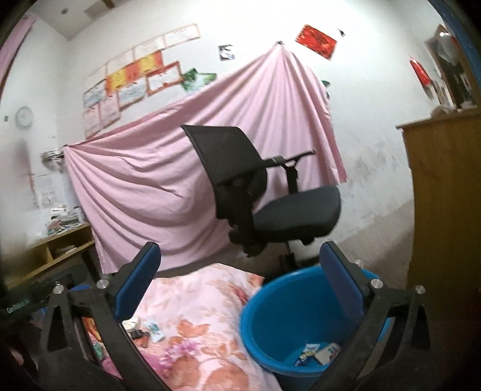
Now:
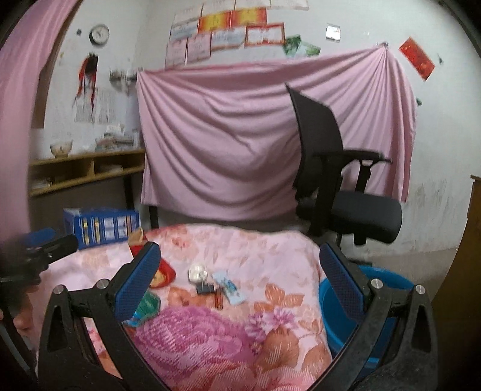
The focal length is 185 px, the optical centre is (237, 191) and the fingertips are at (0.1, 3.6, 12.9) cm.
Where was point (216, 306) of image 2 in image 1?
[143, 345]
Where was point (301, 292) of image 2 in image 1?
[207, 322]
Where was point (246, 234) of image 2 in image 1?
[167, 281]
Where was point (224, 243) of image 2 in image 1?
[151, 293]
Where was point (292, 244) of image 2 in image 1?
[205, 278]
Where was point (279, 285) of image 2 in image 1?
[188, 319]
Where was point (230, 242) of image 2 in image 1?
[155, 291]
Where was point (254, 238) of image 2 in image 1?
[173, 283]
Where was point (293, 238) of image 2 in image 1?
[208, 271]
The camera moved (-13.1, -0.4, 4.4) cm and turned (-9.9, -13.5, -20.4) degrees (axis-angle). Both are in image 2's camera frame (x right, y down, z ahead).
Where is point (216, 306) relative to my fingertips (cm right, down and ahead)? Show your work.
In image 1: (143, 345)
Lens distortion: too large to triangulate
Estimated depth ~ 19.8 cm
Right of the camera ~ -2.6 cm
Down from the camera ~ 14.3 cm
From the fingertips = (right, down, depth) - fingertips = (-2.6, 14.3, 19.8) - (0.1, 3.6, 12.9) = (-2.7, 10.7, 6.9) cm
If I closed now, would that point be between the fingertips? no
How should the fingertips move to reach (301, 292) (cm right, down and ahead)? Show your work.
In image 1: (207, 322)
Lens distortion: too large to triangulate
Estimated depth ~ 21.2 cm
Right of the camera ~ 8.7 cm
Down from the camera ~ 13.6 cm
From the fingertips = (right, down, depth) - fingertips = (8.7, 13.6, 21.2) - (0.1, 3.6, 12.9) = (8.6, 10.0, 8.3) cm
If I closed now, would that point be between the fingertips? no
